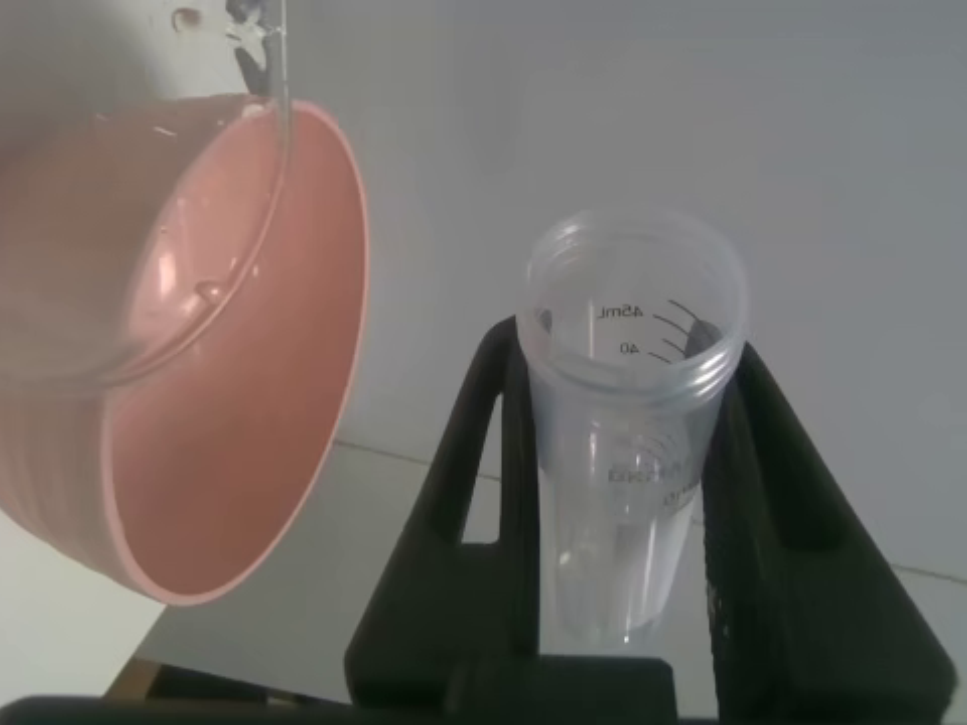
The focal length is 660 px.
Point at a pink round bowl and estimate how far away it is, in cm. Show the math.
Position in the image: (154, 474)
Endpoints: (27, 529), (367, 266)
Apparent size = √((367 − 27)² + (529 − 266)²) = 430 px
Physical size ≈ 13.8 cm
Depth = focal length × physical size / apparent size = 660 × 13.8 / 430 = 21.2 cm
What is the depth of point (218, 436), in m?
0.242
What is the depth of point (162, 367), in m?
0.232
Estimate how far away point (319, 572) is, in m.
0.517
